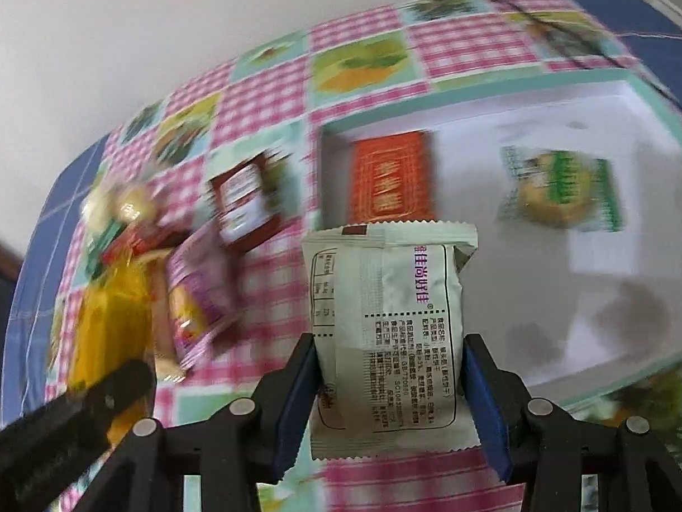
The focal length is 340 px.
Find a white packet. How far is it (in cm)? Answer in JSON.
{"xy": [385, 289], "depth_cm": 11.4}
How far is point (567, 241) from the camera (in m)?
0.201
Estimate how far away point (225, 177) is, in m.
0.273
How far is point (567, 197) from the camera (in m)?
0.192
